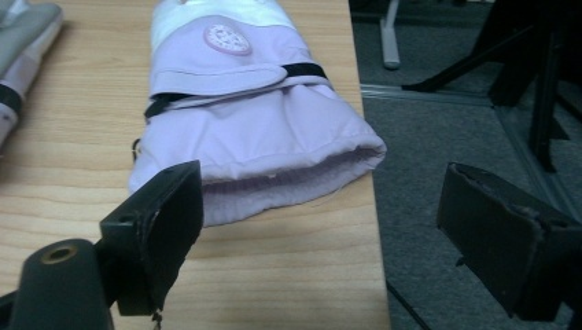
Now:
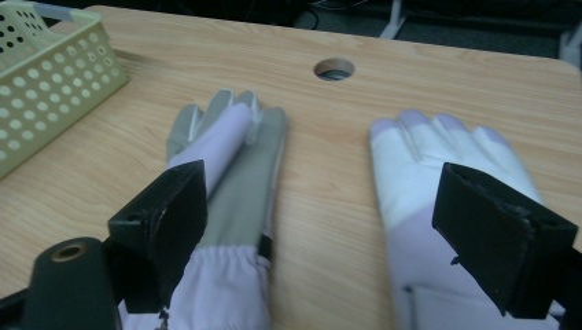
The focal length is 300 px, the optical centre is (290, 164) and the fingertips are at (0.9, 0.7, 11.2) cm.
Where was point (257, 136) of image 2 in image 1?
[14, 21]
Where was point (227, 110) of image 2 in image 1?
out of view
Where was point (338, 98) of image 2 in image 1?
[132, 4]
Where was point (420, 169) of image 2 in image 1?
[184, 6]
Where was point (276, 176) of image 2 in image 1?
[40, 53]
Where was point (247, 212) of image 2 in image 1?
out of view
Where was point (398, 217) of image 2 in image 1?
[159, 42]
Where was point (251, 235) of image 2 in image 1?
out of view
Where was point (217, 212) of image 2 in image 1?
out of view
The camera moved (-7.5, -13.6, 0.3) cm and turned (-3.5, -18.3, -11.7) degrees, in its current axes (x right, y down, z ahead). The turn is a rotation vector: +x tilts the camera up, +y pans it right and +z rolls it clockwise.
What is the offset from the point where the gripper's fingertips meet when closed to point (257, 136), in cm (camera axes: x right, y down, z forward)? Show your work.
In image 1: (14, 21)
Lens distortion: small
Without the rotation = (14, 21) rotated by (3.5, 18.3, 11.7) degrees = (177, -10)
Disparity in y = -10 - 136 = -146 px
Pixels from centre = -10 - 164 = -174 px
Depth = (focal length * move down - pixels from centre * move ahead) / disparity = (300 * (-13.6) - (-174) * 0.3) / (-146) = (-4080 - (-52.2)) / (-146) = -4027.8 / (-146) = 27.6 cm
Right of the camera = (x - centre x) * depth / focal length = (257 - 290) * 27.6 / 300 = -3.0 cm
Down from the camera = (y - centre y) * depth / focal length = (136 - 164) * 27.6 / 300 = -2.6 cm
From the fingertips = (right, down, depth) - fingertips = (-3.0, -2.6, 27.6) - (0.9, 0.7, 11.2) = (-3.9, -3.3, 16.4) cm
Between the fingers? no
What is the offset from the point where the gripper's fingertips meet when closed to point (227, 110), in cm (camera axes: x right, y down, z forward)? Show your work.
In image 1: out of view, so can't triangulate
Depth by eye: about 25.5 cm
Right of the camera = (x - centre x) * depth / focal length = (227 - 290) * 25.5 / 300 = -5.4 cm
Down from the camera = (y - centre y) * depth / focal length = (110 - 164) * 25.5 / 300 = -4.6 cm
From the fingertips = (right, down, depth) - fingertips = (-5.4, -4.6, 25.5) - (0.9, 0.7, 11.2) = (-6.3, -5.3, 14.3) cm
Between the fingers? no
